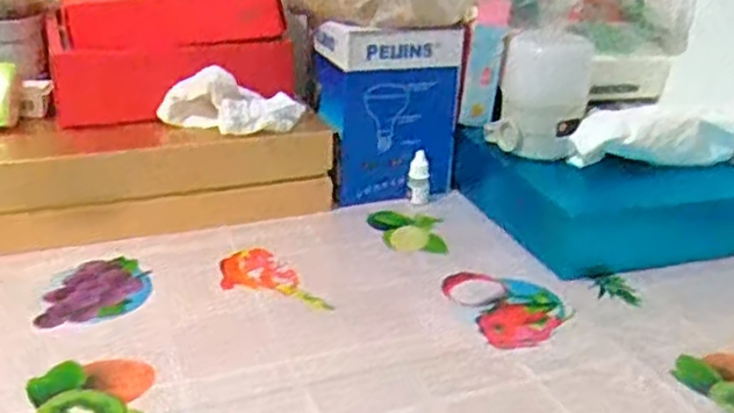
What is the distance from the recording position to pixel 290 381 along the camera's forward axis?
1.644 ft

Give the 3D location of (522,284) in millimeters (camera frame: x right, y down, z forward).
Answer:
(126, 64, 625)

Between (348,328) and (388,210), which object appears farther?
(388,210)

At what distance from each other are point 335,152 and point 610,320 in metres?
0.30

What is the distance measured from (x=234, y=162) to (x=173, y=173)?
0.06 m

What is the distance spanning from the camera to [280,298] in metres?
0.60

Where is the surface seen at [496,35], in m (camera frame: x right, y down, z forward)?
(0.126, -0.167, 0.751)

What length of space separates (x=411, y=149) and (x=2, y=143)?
1.225 ft

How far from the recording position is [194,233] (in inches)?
27.62

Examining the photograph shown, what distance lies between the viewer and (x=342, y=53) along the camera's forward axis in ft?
2.33

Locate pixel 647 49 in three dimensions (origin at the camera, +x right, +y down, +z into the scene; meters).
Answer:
(0.288, -0.162, 0.791)

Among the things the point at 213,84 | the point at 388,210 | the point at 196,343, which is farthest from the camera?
the point at 388,210

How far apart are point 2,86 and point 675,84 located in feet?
2.15

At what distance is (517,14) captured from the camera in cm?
75.2

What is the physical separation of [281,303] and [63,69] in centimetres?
29.8

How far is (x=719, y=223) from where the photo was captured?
2.252 feet

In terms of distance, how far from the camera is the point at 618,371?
1.726 feet

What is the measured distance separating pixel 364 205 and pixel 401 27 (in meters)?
0.17

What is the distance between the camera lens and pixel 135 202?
696 mm

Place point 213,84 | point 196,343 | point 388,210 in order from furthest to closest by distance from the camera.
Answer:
point 388,210 > point 213,84 > point 196,343

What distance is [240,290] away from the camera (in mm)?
609

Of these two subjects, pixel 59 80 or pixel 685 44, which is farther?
pixel 685 44
